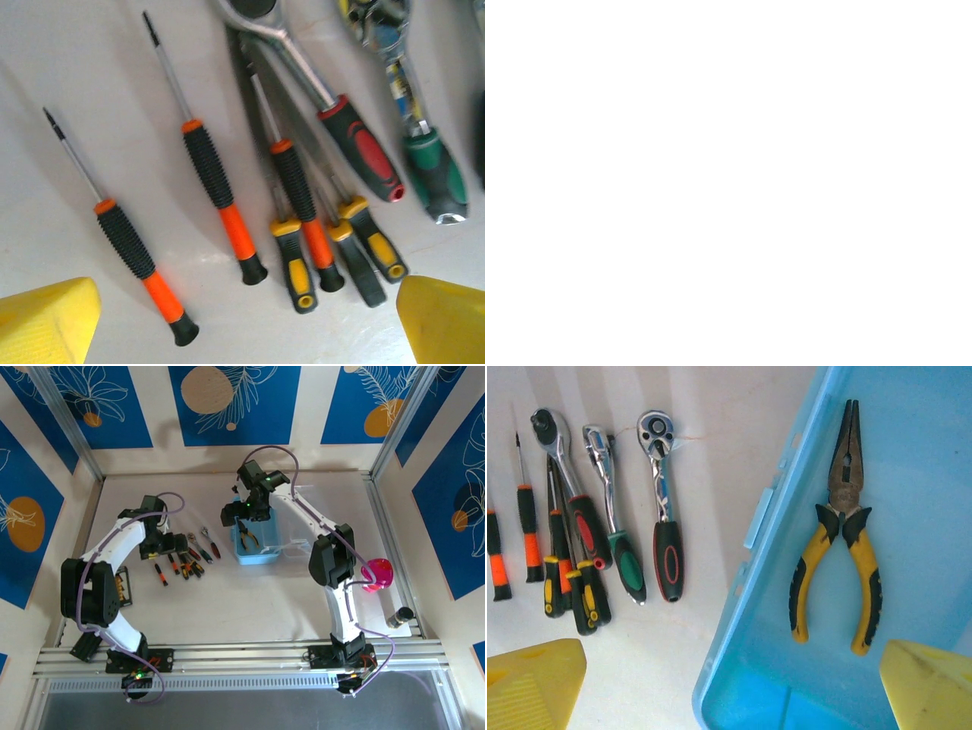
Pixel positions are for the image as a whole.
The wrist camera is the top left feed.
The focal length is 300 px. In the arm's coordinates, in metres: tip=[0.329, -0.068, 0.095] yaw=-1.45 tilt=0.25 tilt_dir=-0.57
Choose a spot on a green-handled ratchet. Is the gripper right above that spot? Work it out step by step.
Green-handled ratchet: at (428, 174)
Going straight down, the gripper lands at: (227, 218)
Offset right in the picture: about 0.107 m
Offset up in the picture: about 0.019 m
Picture right, in the arm's axes = (cos(yaw), sin(yaw)) = (cos(-1.45), sin(-1.45)) = (0.121, -0.993)
Picture up, in the arm's axes = (-sin(yaw), cos(yaw)) = (0.993, 0.121)
Move = offset right * picture right + offset up * picture up = 0.107 * (0.121, -0.993) + 0.019 * (0.993, 0.121) = (0.032, -0.104) m
Goal = tip + move = (0.329, -0.068) + (0.032, -0.104) = (0.361, -0.172) m
Distance to move = sqrt(0.032^2 + (-0.104)^2) = 0.109 m
Lined up (within 0.02 m)? 0.109 >= 0.02, so no
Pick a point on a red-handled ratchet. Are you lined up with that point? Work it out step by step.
Red-handled ratchet: at (363, 151)
Going straight down, the gripper lands at: (227, 218)
Offset right in the picture: about 0.068 m
Offset up in the picture: about 0.033 m
Picture right, in the arm's axes = (cos(yaw), sin(yaw)) = (cos(-1.45), sin(-1.45)) = (0.121, -0.993)
Picture up, in the arm's axes = (-sin(yaw), cos(yaw)) = (0.993, 0.121)
Move = offset right * picture right + offset up * picture up = 0.068 * (0.121, -0.993) + 0.033 * (0.993, 0.121) = (0.041, -0.064) m
Goal = tip + move = (0.329, -0.068) + (0.041, -0.064) = (0.370, -0.132) m
Distance to move = sqrt(0.041^2 + (-0.064)^2) = 0.076 m
Lined up (within 0.02 m)? 0.076 >= 0.02, so no
